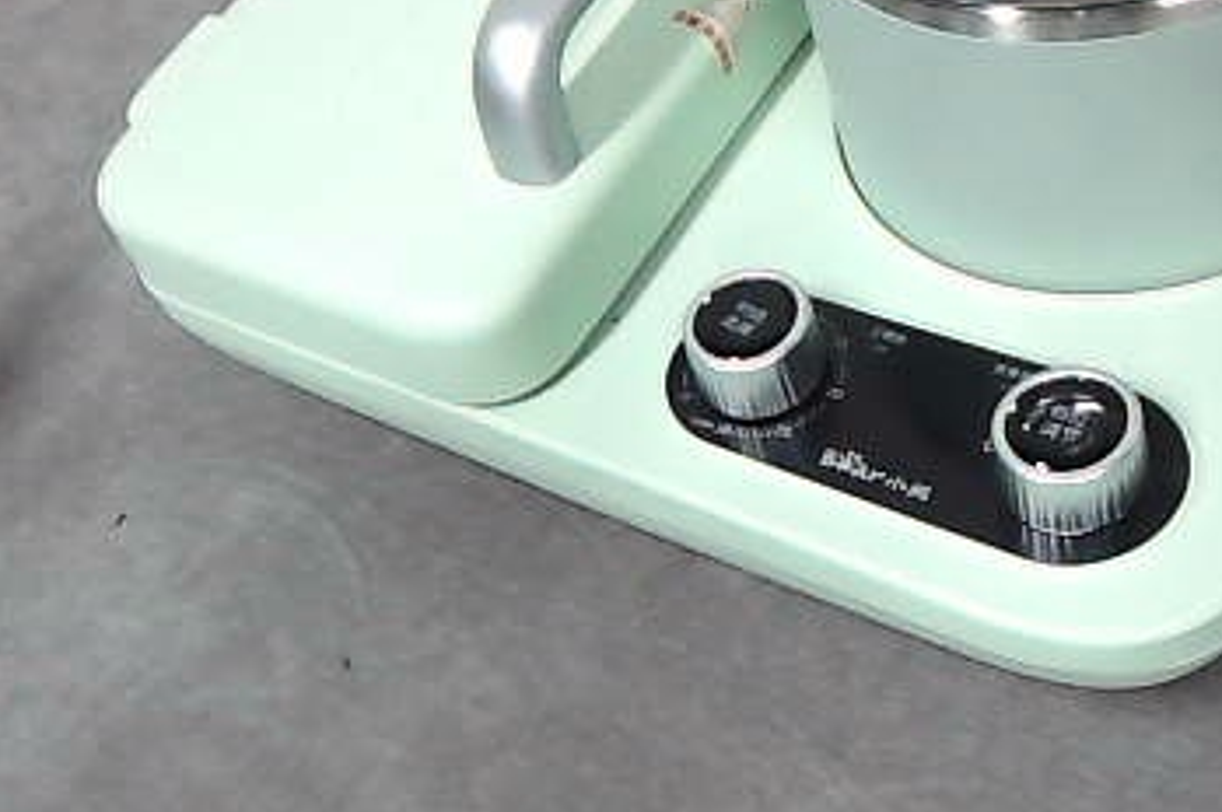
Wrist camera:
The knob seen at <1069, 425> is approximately 3.2cm in width.
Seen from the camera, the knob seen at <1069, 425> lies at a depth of 35.1cm.
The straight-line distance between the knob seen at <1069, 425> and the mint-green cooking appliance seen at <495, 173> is 16.9cm.
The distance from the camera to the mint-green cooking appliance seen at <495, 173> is 42.0cm.
